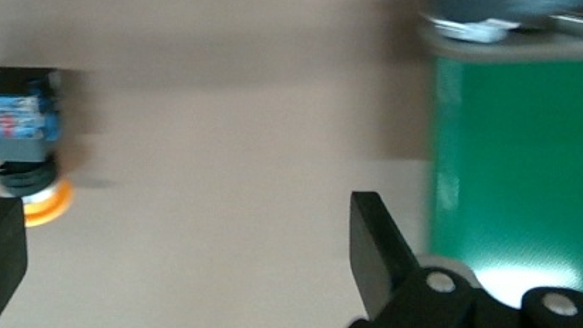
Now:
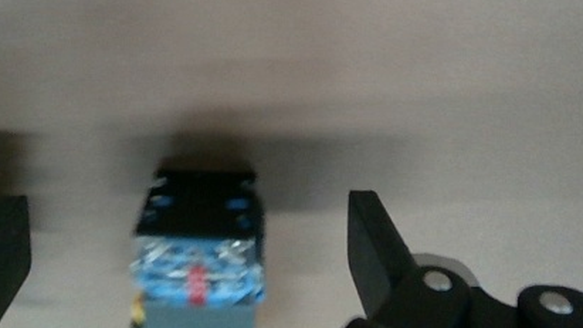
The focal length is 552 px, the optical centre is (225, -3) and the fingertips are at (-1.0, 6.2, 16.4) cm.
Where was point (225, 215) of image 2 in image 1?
[24, 86]
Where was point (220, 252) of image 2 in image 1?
[17, 104]
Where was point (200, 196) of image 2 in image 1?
[15, 78]
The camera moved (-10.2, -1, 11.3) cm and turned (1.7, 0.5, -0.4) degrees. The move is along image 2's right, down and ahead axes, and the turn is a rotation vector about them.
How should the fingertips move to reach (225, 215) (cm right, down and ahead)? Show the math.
Match in image 1: (24, 86)
Lens distortion: small
Corrected for the turn = (24, 86) rotated by (-1.7, -0.5, 0.4) degrees = (17, 102)
Shift in x = 17 - 225 = -208 px
Pixels from centre = 17 - 225 = -208 px
Depth = (focal length × move right - pixels from centre × move ahead) / shift = (552 × (-10.2) - (-208) × 11.3) / (-208) = (-5630.4 - (-2350.4)) / (-208) = -3280 / (-208) = 15.8 cm
Right of the camera = (x - centre x) × depth / focal length = (225 - 225) × 15.8 / 552 = 0.0 cm
Down from the camera = (y - centre y) × depth / focal length = (215 - (-3)) × 15.8 / 552 = 6.2 cm
From the fingertips = (right, down, depth) - fingertips = (0.0, 6.2, 15.8) - (-1.0, 6.2, 16.4) = (1.0, 0.0, -0.6) cm
Between the fingers? yes
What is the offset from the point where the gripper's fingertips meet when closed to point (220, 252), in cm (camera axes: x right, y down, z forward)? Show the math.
Match in image 1: (17, 104)
Lens distortion: small
Corrected for the turn = (17, 104) rotated by (-1.7, -0.5, 0.4) degrees = (9, 120)
Shift in x = 9 - 220 = -211 px
Pixels from centre = 9 - 225 = -216 px
Depth = (focal length × move right - pixels from centre × move ahead) / shift = (552 × (-10.2) - (-216) × 11.3) / (-211) = (-5630.4 - (-2440.8)) / (-211) = -3189.6 / (-211) = 15.1 cm
Right of the camera = (x - centre x) × depth / focal length = (220 - 225) × 15.1 / 552 = -0.1 cm
Down from the camera = (y - centre y) × depth / focal length = (252 - (-3)) × 15.1 / 552 = 7.0 cm
From the fingertips = (right, down, depth) - fingertips = (-0.1, 7.0, 15.1) - (-1.0, 6.2, 16.4) = (0.9, 0.8, -1.3) cm
Between the fingers? yes
